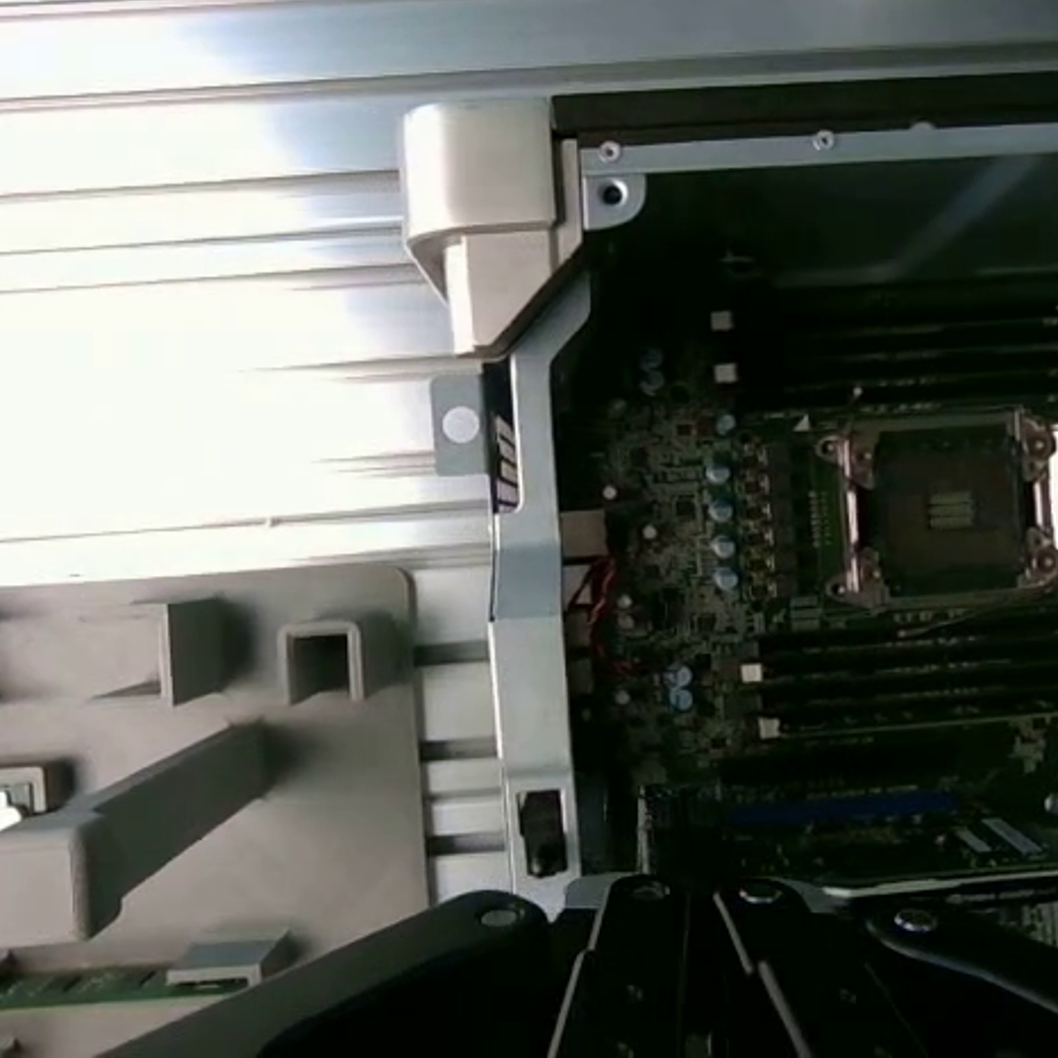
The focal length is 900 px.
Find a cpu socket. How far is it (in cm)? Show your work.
Position in the image: (943, 496)
Edges: (843, 516), (1047, 502)
Span in pixels = √((1047 - 843)² + (516 - 502)²) = 204 px
True span ≈ 8.2 cm
Depth = focal length × true span / span in pixels = 900 × 8.2 / 204 = 36.2 cm
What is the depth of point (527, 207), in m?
0.205
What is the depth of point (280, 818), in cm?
36.5
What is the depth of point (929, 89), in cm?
20.8
